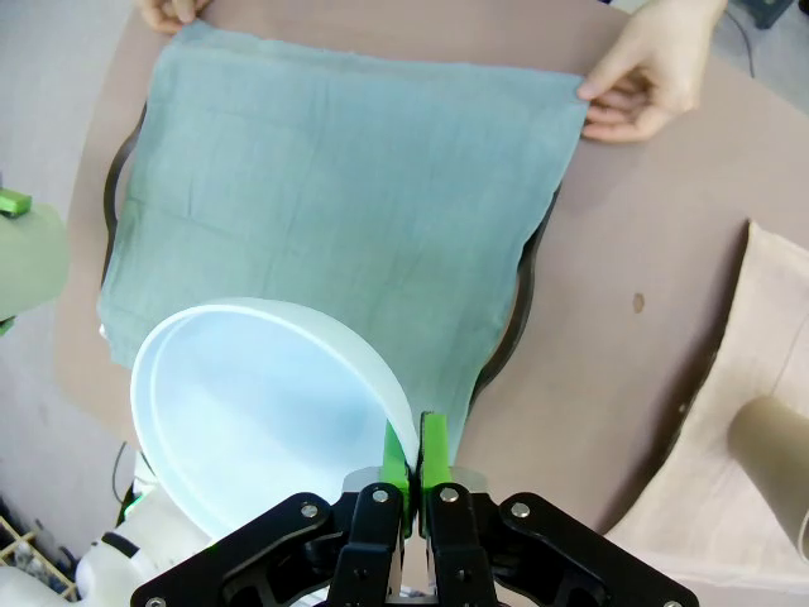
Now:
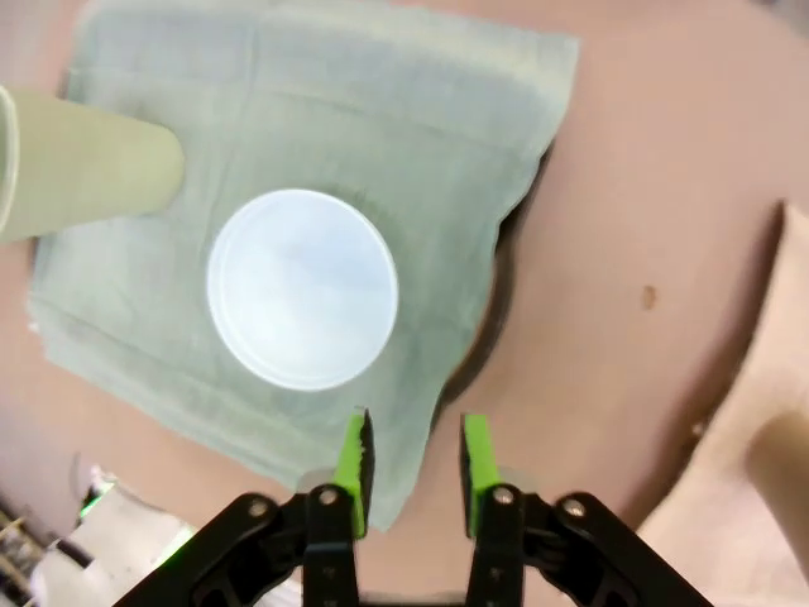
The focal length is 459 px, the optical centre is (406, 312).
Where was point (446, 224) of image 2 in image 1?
[480, 246]
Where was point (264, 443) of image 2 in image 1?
hidden
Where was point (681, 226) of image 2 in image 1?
[663, 245]
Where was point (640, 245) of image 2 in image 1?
[630, 261]
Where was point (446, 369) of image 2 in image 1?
[480, 360]
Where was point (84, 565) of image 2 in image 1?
[129, 555]
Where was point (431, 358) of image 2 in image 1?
[467, 351]
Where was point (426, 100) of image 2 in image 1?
[464, 148]
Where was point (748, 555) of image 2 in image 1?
[739, 528]
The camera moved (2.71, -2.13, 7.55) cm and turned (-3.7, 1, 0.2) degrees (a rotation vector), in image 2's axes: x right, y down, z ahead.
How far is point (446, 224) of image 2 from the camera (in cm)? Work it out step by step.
Match in image 1: (480, 246)
Lens distortion: small
Corrected for the turn = (480, 246) rotated by (3.7, -1, -0.2) degrees = (472, 215)
Disparity in x = 472 − 446 = 26 px
Pixels from centre = 472 − 406 = 66 px
Depth = (focal length × move right − pixels from centre × move ahead) / disparity = (459 × 2.71 − 66 × 7.55) / 26 = (1243.89 − 498.3) / 26 = 745.59 / 26 = 28.7 cm
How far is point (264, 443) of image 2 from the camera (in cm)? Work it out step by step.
Match in image 1: hidden, so can't triangulate
Estimated depth ≈ 31.7 cm
